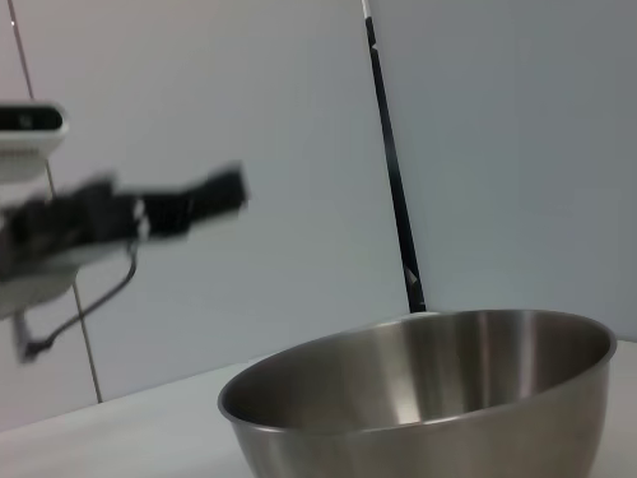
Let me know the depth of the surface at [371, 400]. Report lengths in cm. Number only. 53.1
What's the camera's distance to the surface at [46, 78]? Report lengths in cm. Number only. 80.1
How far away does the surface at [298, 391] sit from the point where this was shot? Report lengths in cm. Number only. 50.7
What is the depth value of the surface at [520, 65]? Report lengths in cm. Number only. 75.2
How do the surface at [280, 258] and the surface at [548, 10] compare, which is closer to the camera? surface at [548, 10]
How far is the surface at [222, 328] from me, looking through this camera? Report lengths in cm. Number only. 88.5
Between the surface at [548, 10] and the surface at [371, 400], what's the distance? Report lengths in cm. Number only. 40.3
